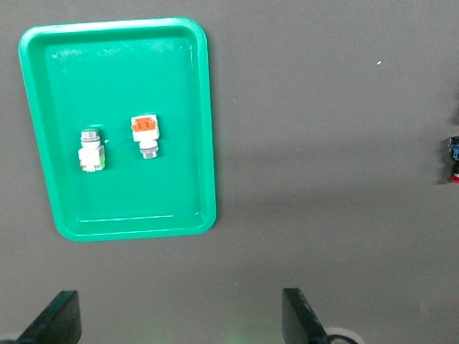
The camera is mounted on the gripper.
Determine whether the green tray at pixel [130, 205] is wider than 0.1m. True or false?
true
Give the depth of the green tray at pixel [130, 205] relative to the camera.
58.6cm
